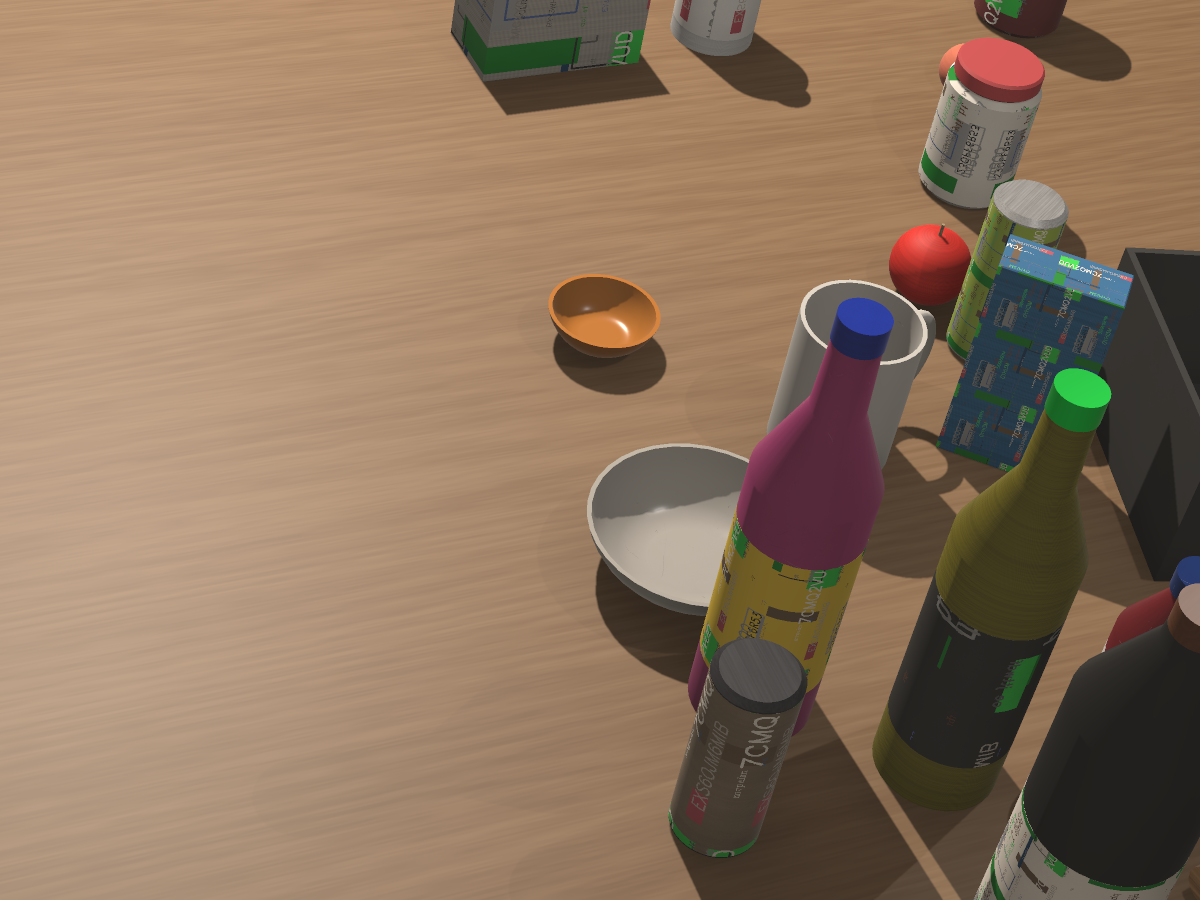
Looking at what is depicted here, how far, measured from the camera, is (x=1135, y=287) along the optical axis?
1.602m

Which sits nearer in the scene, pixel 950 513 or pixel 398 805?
pixel 398 805

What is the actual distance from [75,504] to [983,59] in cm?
76.0

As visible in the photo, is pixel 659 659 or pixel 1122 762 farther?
pixel 659 659

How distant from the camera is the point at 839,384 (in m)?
1.241

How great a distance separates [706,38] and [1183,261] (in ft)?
1.560

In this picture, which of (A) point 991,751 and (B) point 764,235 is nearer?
(A) point 991,751

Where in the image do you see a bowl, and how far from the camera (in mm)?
(603,315), 1661 mm

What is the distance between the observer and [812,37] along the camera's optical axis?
1975 millimetres

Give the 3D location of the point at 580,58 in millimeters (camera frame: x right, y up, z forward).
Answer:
(-15, 310, 1877)

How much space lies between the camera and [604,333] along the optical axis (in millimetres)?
1648

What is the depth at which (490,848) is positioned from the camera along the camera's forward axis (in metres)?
1.316

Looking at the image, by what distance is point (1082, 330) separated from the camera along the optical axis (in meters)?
1.523

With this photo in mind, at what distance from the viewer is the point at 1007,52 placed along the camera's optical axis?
1.786 m

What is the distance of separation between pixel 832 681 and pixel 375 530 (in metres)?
0.298

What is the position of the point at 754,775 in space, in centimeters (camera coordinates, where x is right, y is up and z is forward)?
(8.4, -17.6, 128.3)

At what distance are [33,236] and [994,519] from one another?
730mm

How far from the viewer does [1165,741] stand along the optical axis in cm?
110.9
